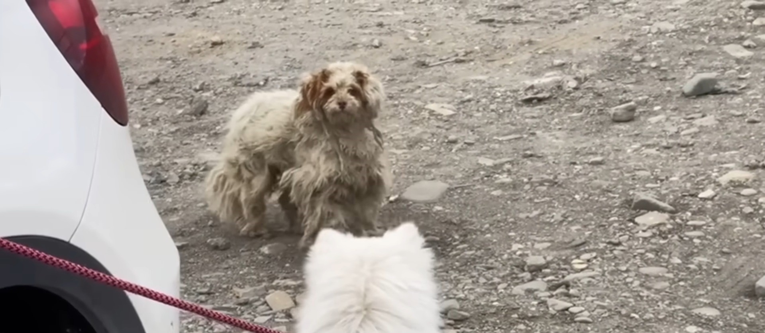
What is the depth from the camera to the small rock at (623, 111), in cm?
593.4
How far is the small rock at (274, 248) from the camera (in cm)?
483.2
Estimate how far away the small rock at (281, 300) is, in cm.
424.2
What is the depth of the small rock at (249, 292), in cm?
437.5
